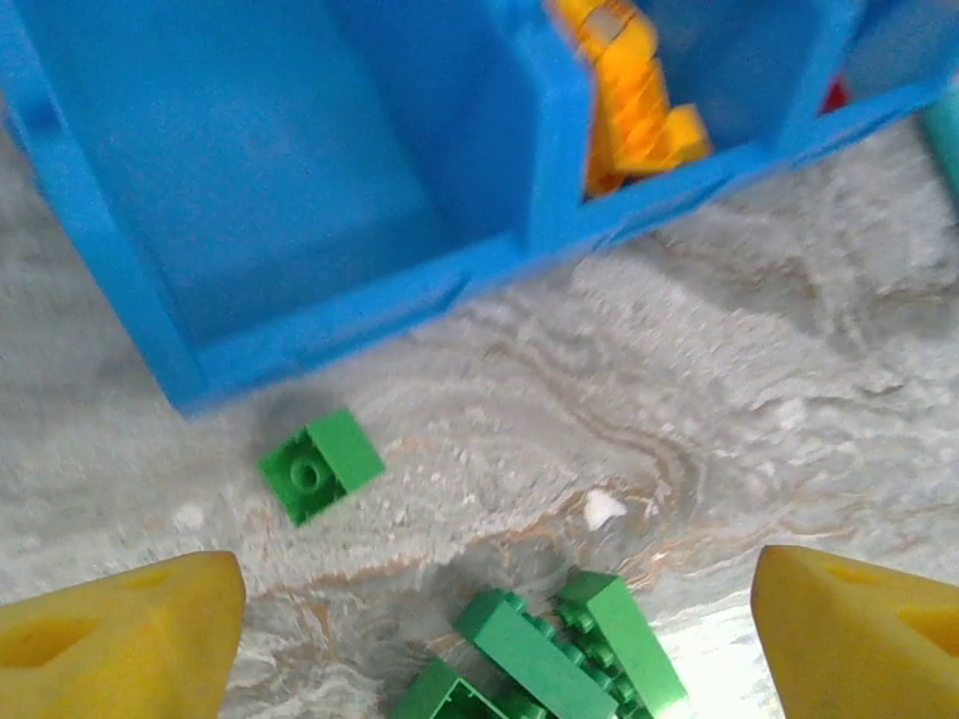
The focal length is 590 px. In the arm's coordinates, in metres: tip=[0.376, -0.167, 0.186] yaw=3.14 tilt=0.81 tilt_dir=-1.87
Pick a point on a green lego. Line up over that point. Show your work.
Green lego: pixel (327, 460)
Where the gripper would land: (377, 564)
Gap right in the picture: about -0.024 m
Gap up in the picture: about 0.038 m
Picture right, in the arm's axes = (cos(yaw), sin(yaw)) = (cos(3.14), sin(3.14)) = (-1.000, 0.002)
Picture up, in the arm's axes = (-sin(yaw), cos(yaw)) = (-0.002, -1.000)
Move = gap right * picture right + gap up * picture up = -0.024 * (-1.000, 0.002) + 0.038 * (-0.002, -1.000) = (0.024, -0.038) m
New position = tip + move = (0.376, -0.167) + (0.024, -0.038) = (0.400, -0.205) m
Length of the move = sqrt(0.024^2 + (-0.038)^2) = 0.045 m
Lined up before moving (within 0.02 m)? 0.045 >= 0.02, so no
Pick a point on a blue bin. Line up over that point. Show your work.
Blue bin: pixel (285, 180)
Where the gripper would land: (377, 564)
Gap right in the picture: about -0.053 m
Gap up in the picture: about 0.169 m
Picture right, in the arm's axes = (cos(yaw), sin(yaw)) = (cos(3.14), sin(3.14)) = (-1.000, 0.002)
Picture up, in the arm's axes = (-sin(yaw), cos(yaw)) = (-0.002, -1.000)
Move = gap right * picture right + gap up * picture up = -0.053 * (-1.000, 0.002) + 0.169 * (-0.002, -1.000) = (0.053, -0.169) m
New position = tip + move = (0.376, -0.167) + (0.053, -0.169) = (0.429, -0.336) m
Length of the move = sqrt(0.053^2 + (-0.169)^2) = 0.177 m
Lined up before moving (within 0.02 m)? 0.177 >= 0.02, so no
